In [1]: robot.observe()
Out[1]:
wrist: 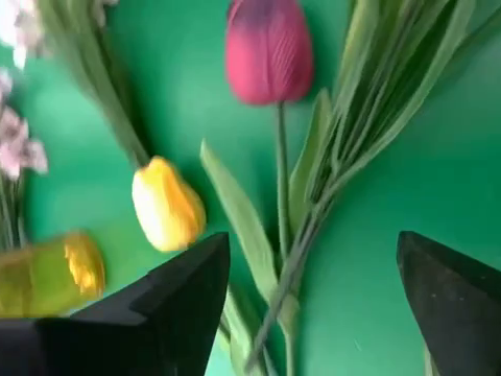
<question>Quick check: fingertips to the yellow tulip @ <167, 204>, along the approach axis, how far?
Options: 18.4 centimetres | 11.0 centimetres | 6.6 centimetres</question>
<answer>6.6 centimetres</answer>
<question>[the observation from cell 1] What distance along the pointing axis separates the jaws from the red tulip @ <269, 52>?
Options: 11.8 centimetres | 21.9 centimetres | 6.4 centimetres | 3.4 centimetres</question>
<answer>3.4 centimetres</answer>
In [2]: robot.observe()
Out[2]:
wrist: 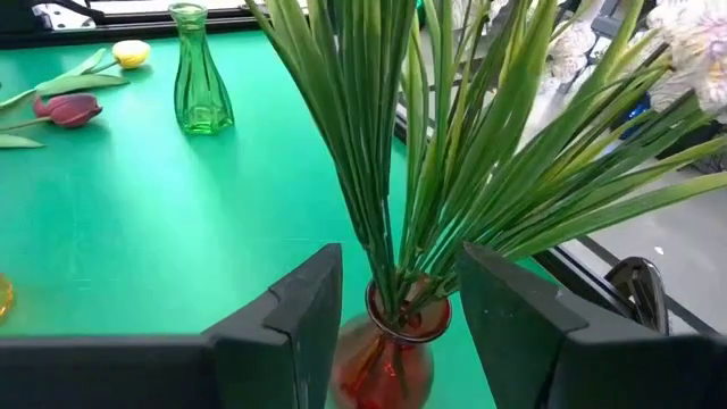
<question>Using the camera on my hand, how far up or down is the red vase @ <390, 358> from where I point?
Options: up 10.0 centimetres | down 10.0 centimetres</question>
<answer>down 10.0 centimetres</answer>
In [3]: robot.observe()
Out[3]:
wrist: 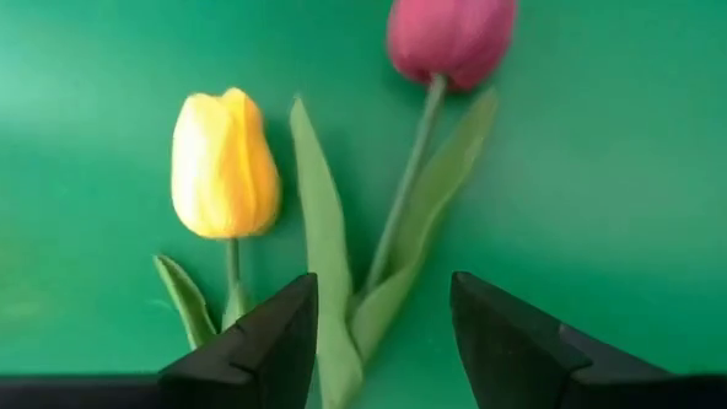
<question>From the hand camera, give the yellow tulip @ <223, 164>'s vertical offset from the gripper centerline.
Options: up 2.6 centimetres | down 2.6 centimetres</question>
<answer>up 2.6 centimetres</answer>
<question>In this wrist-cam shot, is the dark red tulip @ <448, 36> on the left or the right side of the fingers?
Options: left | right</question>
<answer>right</answer>
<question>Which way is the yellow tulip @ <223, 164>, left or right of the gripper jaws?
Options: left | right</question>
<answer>left</answer>
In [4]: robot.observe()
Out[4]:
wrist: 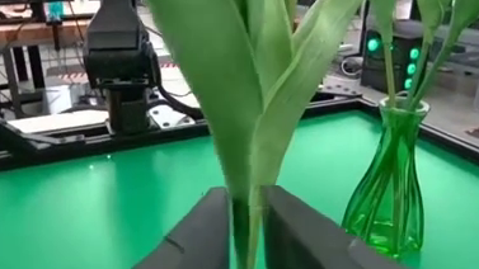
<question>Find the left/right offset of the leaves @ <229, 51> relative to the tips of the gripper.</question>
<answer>Left 0.3 centimetres</answer>
